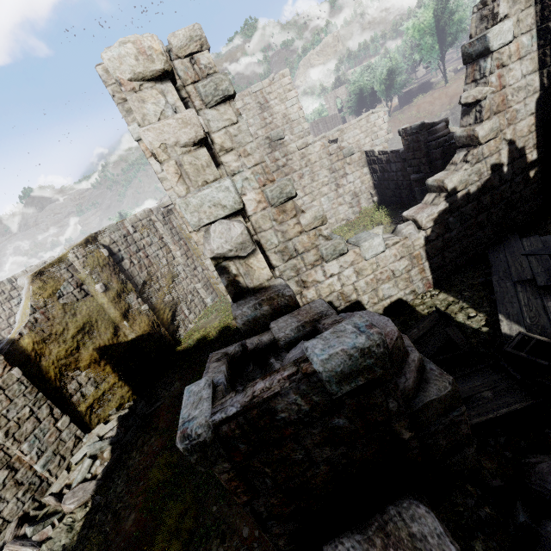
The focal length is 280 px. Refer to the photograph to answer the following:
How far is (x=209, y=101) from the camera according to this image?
566cm

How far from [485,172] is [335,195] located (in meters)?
9.25

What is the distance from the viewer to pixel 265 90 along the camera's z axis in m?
18.2

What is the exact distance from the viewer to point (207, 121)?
5805 millimetres

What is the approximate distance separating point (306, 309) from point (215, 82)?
528 centimetres

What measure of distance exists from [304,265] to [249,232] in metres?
3.76

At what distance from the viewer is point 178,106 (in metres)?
3.80

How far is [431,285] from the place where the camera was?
27.1 ft

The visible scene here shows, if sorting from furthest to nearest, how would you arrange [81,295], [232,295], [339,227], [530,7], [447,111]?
[447,111] → [339,227] → [81,295] → [530,7] → [232,295]

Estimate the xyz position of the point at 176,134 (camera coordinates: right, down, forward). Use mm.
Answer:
(-1299, -1839, 3600)

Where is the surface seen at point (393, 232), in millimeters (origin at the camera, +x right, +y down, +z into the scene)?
(3402, -1225, 7918)

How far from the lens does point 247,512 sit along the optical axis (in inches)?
73.2

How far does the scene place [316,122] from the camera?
43.3 metres

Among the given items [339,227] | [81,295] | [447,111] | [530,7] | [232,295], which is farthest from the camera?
[447,111]

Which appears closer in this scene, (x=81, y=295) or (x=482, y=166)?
(x=482, y=166)

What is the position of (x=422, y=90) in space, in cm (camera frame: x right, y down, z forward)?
(2937, -3695, 5512)

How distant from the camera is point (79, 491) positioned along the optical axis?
25.2ft

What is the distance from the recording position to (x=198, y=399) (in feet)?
5.84

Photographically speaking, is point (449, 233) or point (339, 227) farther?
point (339, 227)

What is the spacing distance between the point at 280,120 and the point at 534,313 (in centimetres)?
1815

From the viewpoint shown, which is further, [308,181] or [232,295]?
[308,181]

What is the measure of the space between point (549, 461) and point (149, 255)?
1446 cm

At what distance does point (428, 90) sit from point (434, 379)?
219 ft
